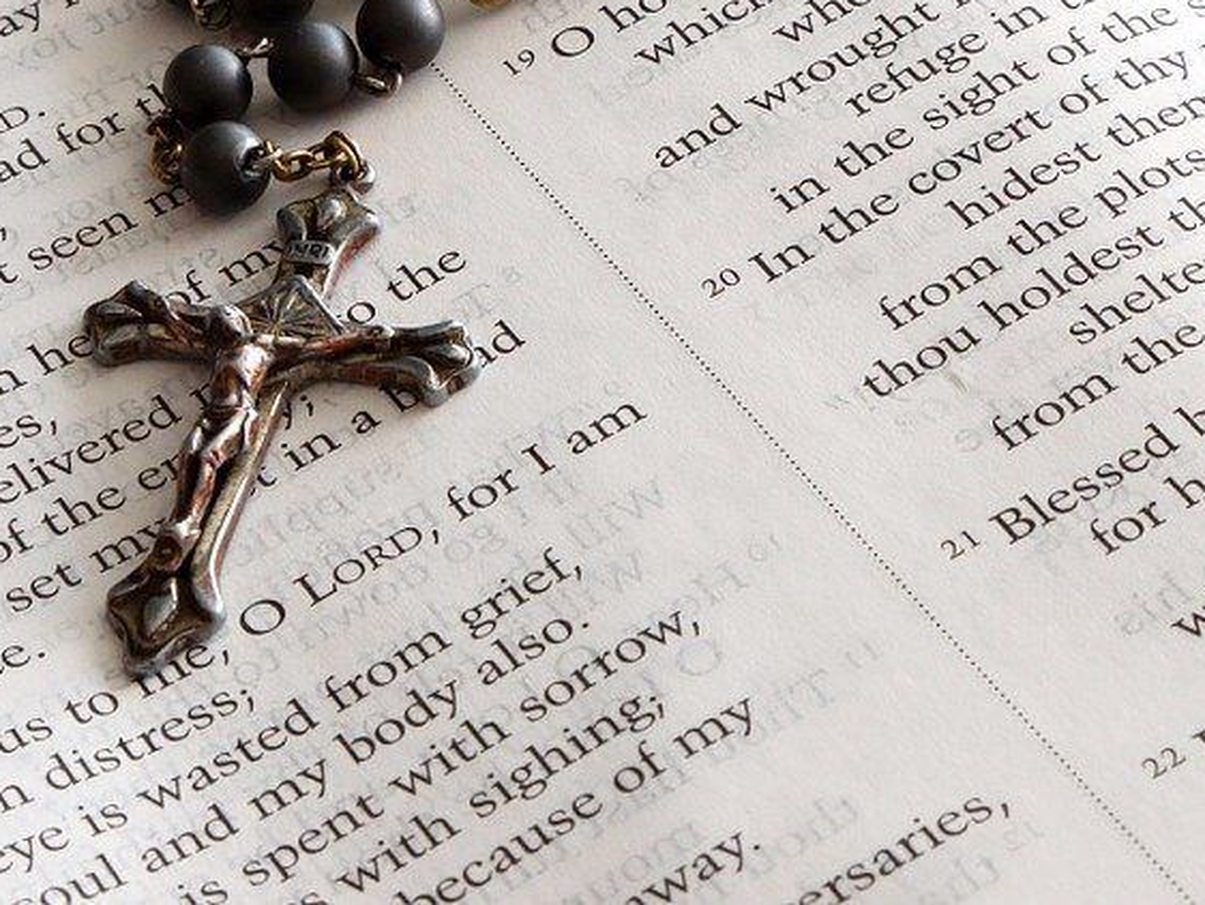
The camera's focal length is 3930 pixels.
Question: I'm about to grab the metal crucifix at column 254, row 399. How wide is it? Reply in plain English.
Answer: Maybe 2.7 centimeters.

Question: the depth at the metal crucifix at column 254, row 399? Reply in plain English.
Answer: Approximately 29.0 centimeters.

